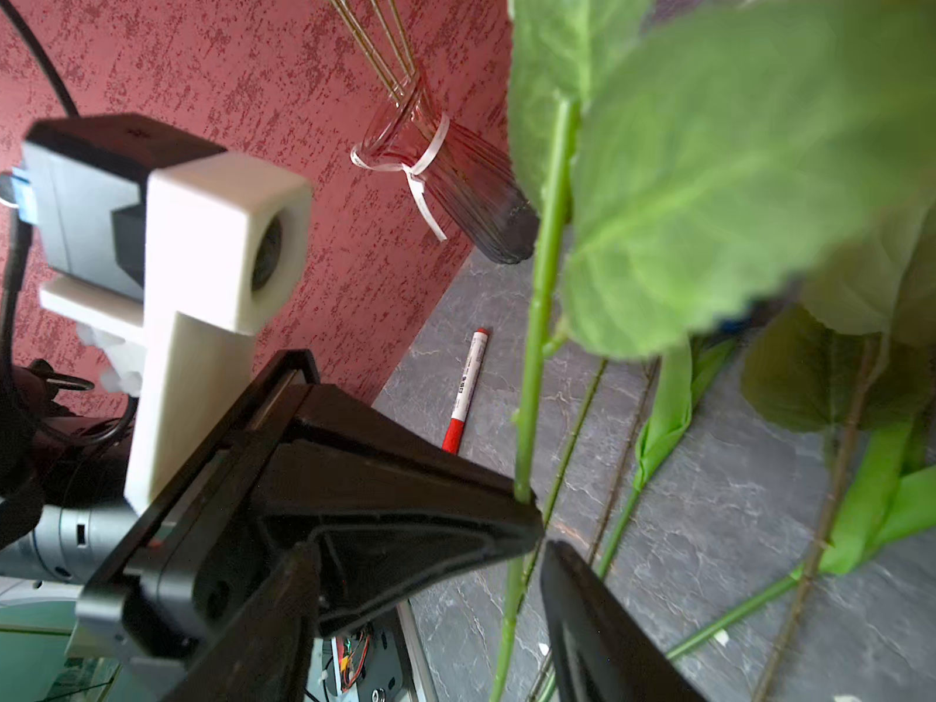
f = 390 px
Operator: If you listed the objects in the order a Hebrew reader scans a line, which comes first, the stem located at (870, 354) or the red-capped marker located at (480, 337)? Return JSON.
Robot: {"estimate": "the stem"}
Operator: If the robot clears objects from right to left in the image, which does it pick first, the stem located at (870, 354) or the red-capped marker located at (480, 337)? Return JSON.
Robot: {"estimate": "the stem"}
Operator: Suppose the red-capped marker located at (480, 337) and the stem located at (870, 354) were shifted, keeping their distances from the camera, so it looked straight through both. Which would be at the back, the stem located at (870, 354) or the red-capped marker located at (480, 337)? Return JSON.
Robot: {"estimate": "the red-capped marker"}
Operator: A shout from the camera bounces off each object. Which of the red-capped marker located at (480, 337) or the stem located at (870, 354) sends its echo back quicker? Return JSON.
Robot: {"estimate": "the stem"}
